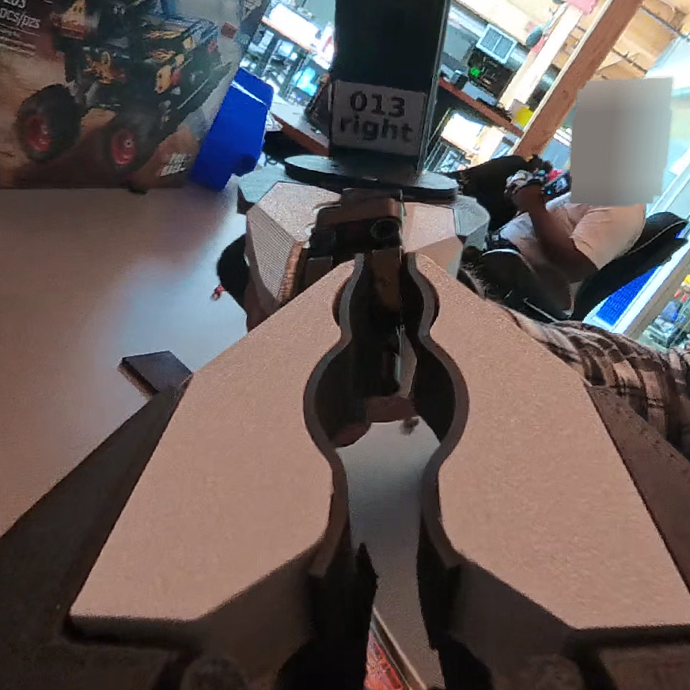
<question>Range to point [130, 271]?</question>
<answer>41.7 centimeters</answer>
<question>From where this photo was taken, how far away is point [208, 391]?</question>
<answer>9.6 centimeters</answer>
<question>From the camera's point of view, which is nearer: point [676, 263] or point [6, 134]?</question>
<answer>point [6, 134]</answer>
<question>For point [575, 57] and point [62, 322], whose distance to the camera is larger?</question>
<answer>point [575, 57]</answer>
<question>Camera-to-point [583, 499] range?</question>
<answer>7.6 centimeters</answer>
